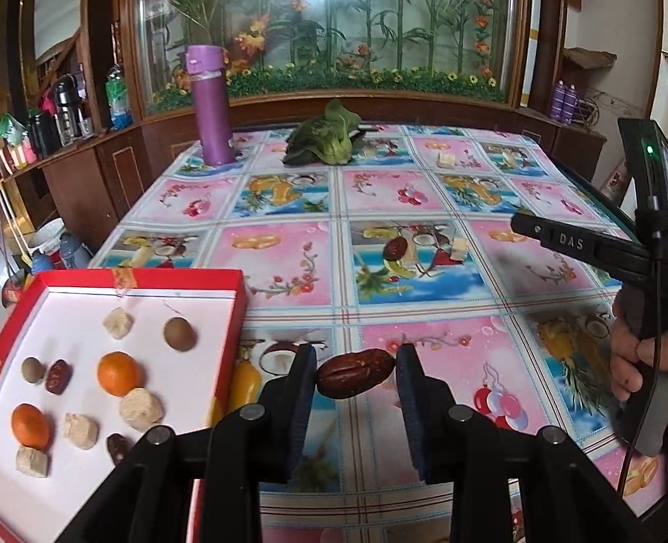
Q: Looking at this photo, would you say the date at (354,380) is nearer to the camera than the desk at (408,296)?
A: Yes
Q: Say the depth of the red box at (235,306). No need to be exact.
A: 217mm
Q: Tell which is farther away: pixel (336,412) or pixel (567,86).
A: Pixel (567,86)
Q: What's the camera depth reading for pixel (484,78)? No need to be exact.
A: 1189mm
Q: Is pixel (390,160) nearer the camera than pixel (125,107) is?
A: Yes
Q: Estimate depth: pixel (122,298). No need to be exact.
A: 252mm
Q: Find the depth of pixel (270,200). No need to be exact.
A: 402mm
